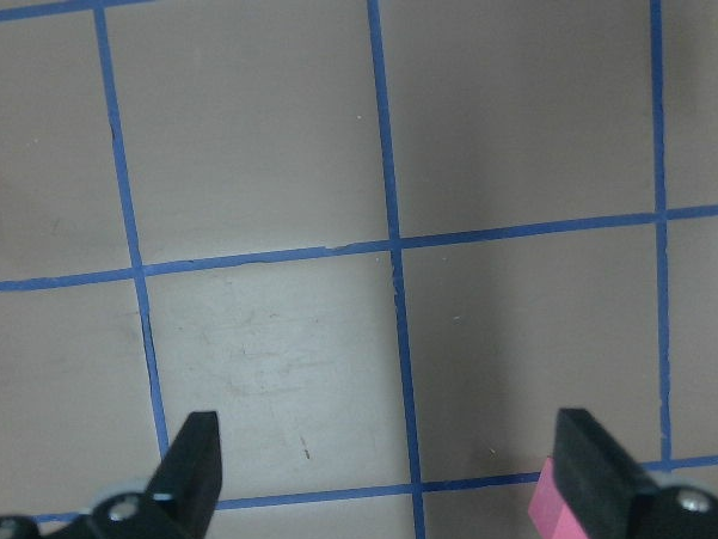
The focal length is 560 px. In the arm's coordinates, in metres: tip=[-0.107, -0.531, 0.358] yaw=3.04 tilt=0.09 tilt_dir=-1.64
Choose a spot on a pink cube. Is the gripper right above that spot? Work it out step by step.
Pink cube: pixel (556, 522)
Spot straight below the gripper: (369, 282)
Error right in the picture ≈ 0.160 m
Error up in the picture ≈ -0.206 m
Picture right, in the arm's axes = (cos(yaw), sin(yaw)) = (cos(3.04), sin(3.04)) = (-0.995, 0.101)
Picture up, in the arm's axes = (-sin(yaw), cos(yaw)) = (-0.101, -0.995)
Move = error right × picture right + error up × picture up = 0.160 × (-0.995, 0.101) + (-0.206) × (-0.101, -0.995) = (-0.138, 0.221) m
Target = tip + move = (-0.107, -0.531) + (-0.138, 0.221) = (-0.245, -0.310) m
Distance to move = √((-0.138)² + 0.221²) = 0.261 m
Lined up (within 0.02 m)? 0.261 ≥ 0.02, so no
